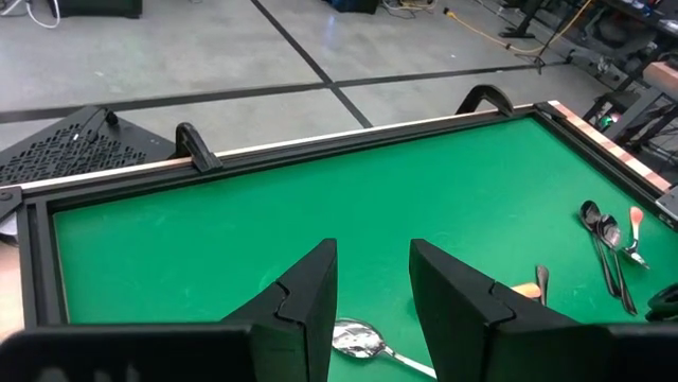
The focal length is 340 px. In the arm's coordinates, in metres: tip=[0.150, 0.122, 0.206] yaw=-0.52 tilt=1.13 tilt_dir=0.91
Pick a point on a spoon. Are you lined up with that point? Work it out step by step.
Spoon: pixel (358, 340)
Going straight down, the gripper lands: below the picture
Gap right in the picture ≈ 0.064 m
Gap up in the picture ≈ 0.055 m
Picture right, in the arm's axes = (cos(yaw), sin(yaw)) = (cos(-0.52), sin(-0.52)) = (0.868, -0.497)
Picture up, in the arm's axes = (-sin(yaw), cos(yaw)) = (0.497, 0.868)
Move = gap right × picture right + gap up × picture up = 0.064 × (0.868, -0.497) + 0.055 × (0.497, 0.868) = (0.083, 0.016) m
Goal = tip + move = (0.150, 0.122) + (0.083, 0.016) = (0.233, 0.138) m
Length of the move = √(0.083² + 0.016²) = 0.085 m
Lined up (within 0.02 m)? 0.085 ≥ 0.02, so no
